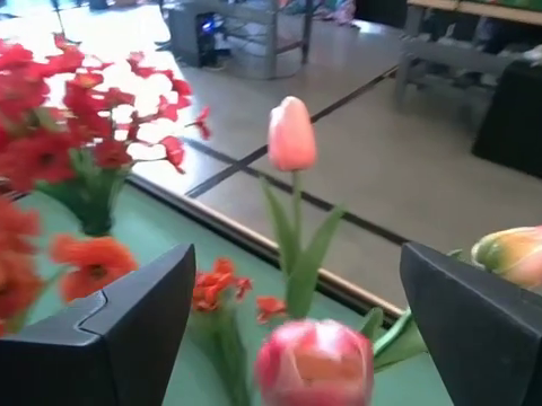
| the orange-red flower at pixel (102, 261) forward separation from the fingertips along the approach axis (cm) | 4 |
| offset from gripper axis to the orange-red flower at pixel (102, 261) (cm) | left: 8, then down: 2 |
